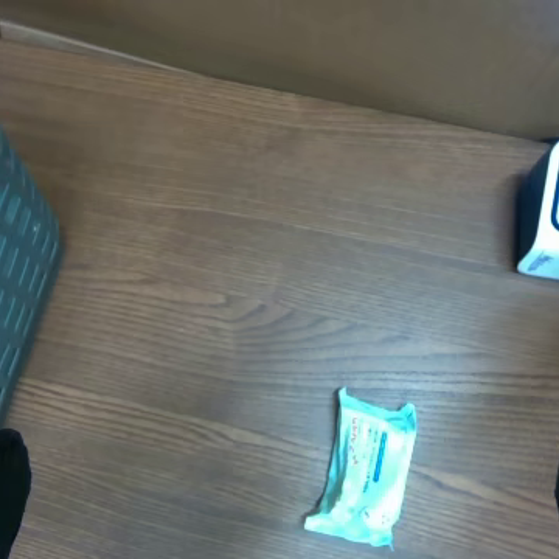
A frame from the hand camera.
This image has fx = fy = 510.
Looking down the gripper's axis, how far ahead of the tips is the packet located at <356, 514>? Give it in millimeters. About 228 millimeters
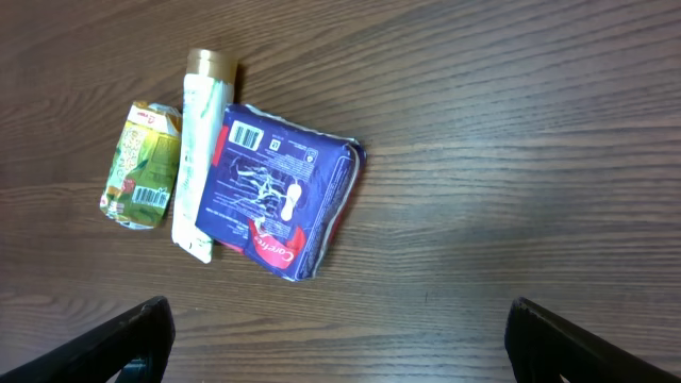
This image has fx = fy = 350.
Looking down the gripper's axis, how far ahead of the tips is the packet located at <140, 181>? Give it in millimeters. About 263 millimeters
